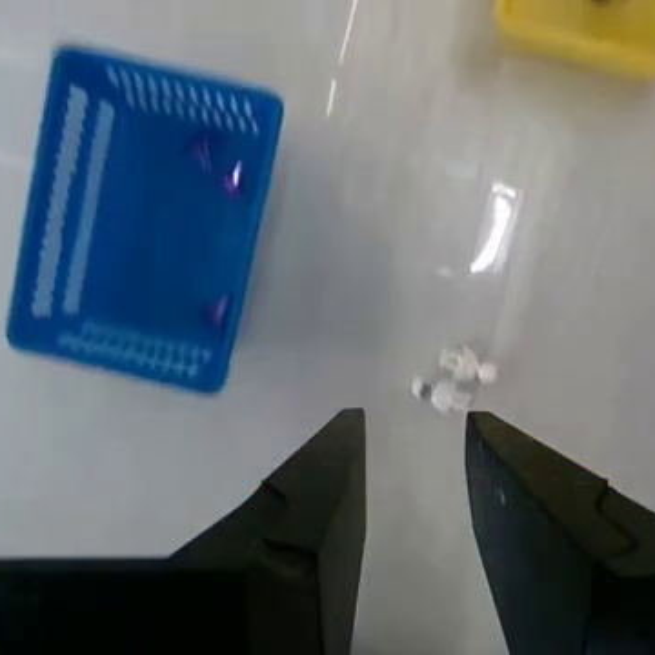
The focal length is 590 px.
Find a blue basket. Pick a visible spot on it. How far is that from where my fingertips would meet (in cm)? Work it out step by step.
Where the fingertips would meet: pixel (418, 437), depth ≈ 11.0 cm
Blue basket: pixel (142, 219), depth ≈ 34.1 cm
Forward = object depth - fingertip depth = 34.1 - 11.0 = 23.1 cm
Right of the fingertips ≈ -13.8 cm
Down from the fingertips ≈ -8.6 cm
Total distance = √(forward² + right² + down²) = √(23.1² + (-13.8)² + (-8.6)²) = 28.2 cm
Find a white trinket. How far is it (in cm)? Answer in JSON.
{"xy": [448, 393], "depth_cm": 35.1}
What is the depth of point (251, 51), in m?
0.334
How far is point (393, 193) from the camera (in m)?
0.343
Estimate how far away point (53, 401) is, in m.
0.360
